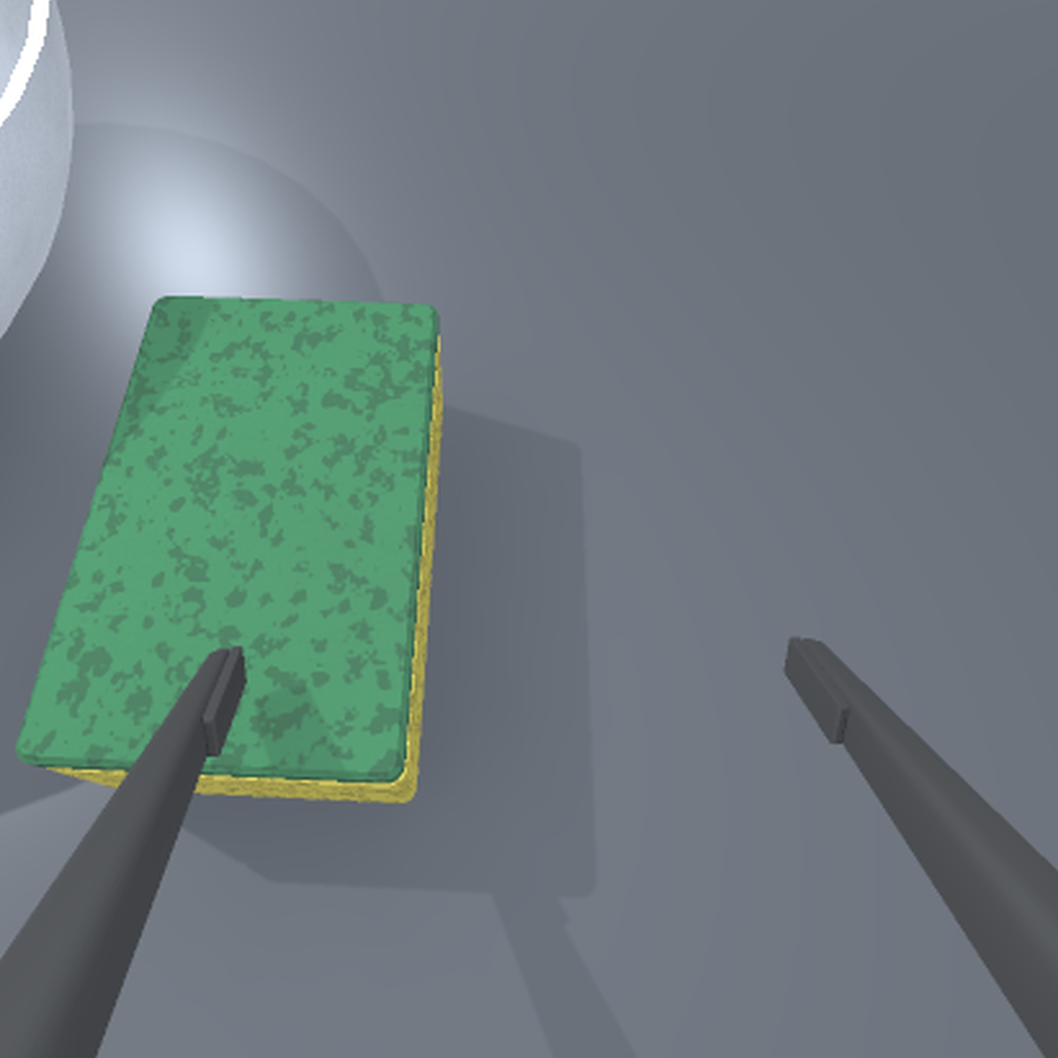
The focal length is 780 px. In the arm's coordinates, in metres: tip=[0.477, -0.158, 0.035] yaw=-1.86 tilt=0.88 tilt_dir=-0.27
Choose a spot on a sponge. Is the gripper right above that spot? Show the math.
Sponge: at (258, 549)
Going straight down, the gripper lands at: (505, 715)
Offset right in the image ≈ -0.042 m
Offset up in the image ≈ 0.021 m
Image right, in the arm's axes = (cos(yaw), sin(yaw)) = (cos(-1.86), sin(-1.86)) = (-0.285, -0.958)
Image up, in the arm's axes = (-sin(yaw), cos(yaw)) = (0.958, -0.285)
Move = offset right × image right + offset up × image up = -0.042 × (-0.285, -0.958) + 0.021 × (0.958, -0.285) = (0.032, 0.034) m
Target = tip + move = (0.477, -0.158) + (0.032, 0.034) = (0.509, -0.124) m
Length of the move = √(0.032² + 0.034²) = 0.047 m
Lined up (within 0.02 m)? 0.047 ≥ 0.02, so no
